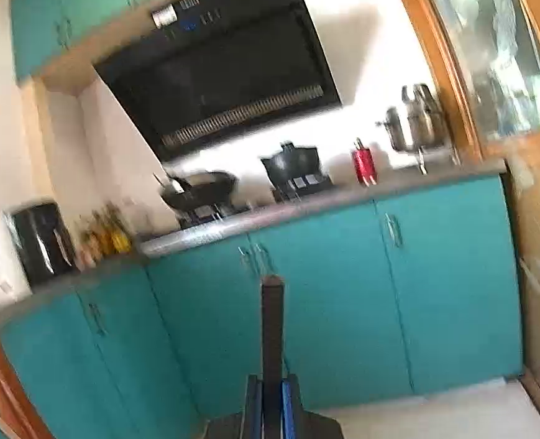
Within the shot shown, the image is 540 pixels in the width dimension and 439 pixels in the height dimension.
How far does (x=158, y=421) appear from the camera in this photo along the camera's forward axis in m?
1.127

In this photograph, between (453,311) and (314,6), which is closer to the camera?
(453,311)

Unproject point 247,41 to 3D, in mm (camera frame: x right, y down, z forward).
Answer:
(-90, -712, 1407)

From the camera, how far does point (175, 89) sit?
1551 mm

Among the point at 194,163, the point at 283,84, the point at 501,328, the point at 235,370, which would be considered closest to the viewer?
the point at 501,328

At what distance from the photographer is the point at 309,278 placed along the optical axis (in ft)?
3.969

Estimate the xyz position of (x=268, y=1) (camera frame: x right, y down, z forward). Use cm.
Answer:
(-0.9, -83.2, 128.0)

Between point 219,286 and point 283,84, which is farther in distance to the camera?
point 283,84

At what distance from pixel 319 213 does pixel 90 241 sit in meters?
1.084

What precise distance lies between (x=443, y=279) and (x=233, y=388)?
0.847 m

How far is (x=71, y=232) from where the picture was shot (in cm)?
162.2

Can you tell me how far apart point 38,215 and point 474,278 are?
147.6 centimetres

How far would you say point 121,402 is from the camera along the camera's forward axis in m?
1.009

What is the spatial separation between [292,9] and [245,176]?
763 mm

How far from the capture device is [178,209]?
1.493 m

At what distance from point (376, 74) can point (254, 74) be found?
529 millimetres

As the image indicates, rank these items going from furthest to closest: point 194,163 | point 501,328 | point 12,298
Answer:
point 194,163 > point 501,328 > point 12,298

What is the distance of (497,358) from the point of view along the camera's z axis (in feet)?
3.541

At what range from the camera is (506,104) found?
92.6 centimetres

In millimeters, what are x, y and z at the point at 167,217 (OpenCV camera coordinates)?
(-497, -17, 1823)

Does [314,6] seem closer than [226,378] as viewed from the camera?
No

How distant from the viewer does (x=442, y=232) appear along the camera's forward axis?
1.092 m

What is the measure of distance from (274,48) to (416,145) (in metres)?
0.671
